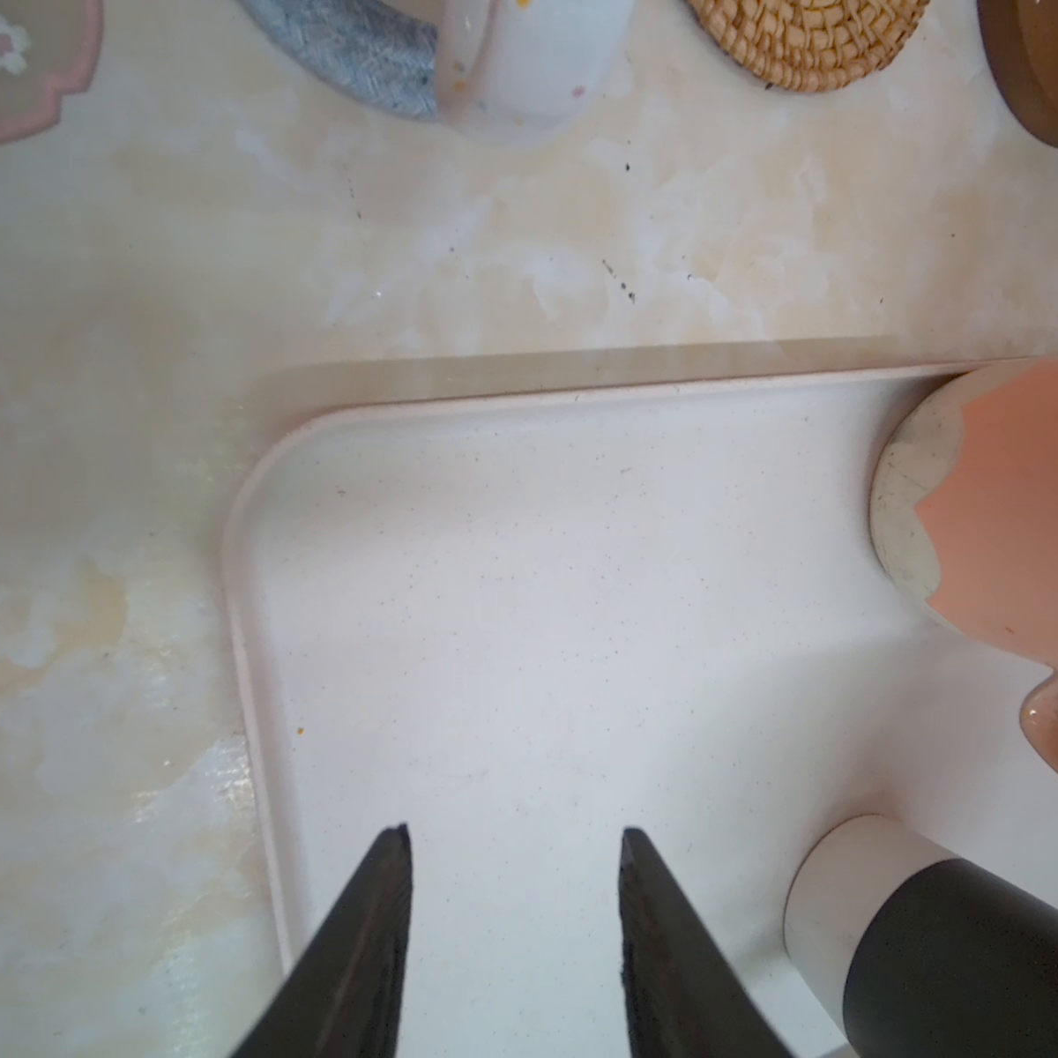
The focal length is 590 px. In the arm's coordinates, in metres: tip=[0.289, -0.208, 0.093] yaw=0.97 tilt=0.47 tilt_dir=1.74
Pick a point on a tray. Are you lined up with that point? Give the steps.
Tray: at (575, 626)
Where the gripper would land: (423, 672)
Gap right in the picture: about 0.047 m
Gap up in the picture: about 0.008 m
Picture right, in the arm's axes = (cos(yaw), sin(yaw)) = (cos(0.97), sin(0.97)) = (0.565, 0.825)
Picture up, in the arm's axes = (-sin(yaw), cos(yaw)) = (-0.825, 0.565)
Move = gap right * picture right + gap up * picture up = 0.047 * (0.565, 0.825) + 0.008 * (-0.825, 0.565) = (0.020, 0.043) m
Goal = tip + move = (0.289, -0.208) + (0.020, 0.043) = (0.309, -0.165) m
Length of the move = sqrt(0.020^2 + 0.043^2) = 0.047 m
Lined up (within 0.02 m)? 0.047 >= 0.02, so no
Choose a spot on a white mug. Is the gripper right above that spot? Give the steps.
White mug: at (522, 53)
Where the gripper would land: (423, 672)
Gap right in the picture: about -0.001 m
Gap up in the picture: about 0.106 m
Picture right, in the arm's axes = (cos(yaw), sin(yaw)) = (cos(0.97), sin(0.97)) = (0.565, 0.825)
Picture up, in the arm's axes = (-sin(yaw), cos(yaw)) = (-0.825, 0.565)
Move = gap right * picture right + gap up * picture up = -0.001 * (0.565, 0.825) + 0.106 * (-0.825, 0.565) = (-0.088, 0.059) m
Goal = tip + move = (0.289, -0.208) + (-0.088, 0.059) = (0.201, -0.149) m
Length of the move = sqrt((-0.088)^2 + 0.059^2) = 0.106 m
Lined up (within 0.02 m)? 0.106 >= 0.02, so no
